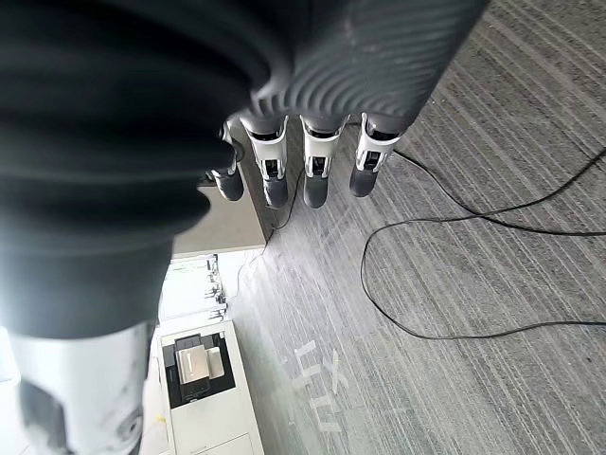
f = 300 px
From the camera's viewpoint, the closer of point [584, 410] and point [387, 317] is point [584, 410].
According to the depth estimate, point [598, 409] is 553 millimetres from the camera.
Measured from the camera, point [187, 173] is 60 millimetres away.
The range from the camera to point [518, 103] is 623 millimetres.
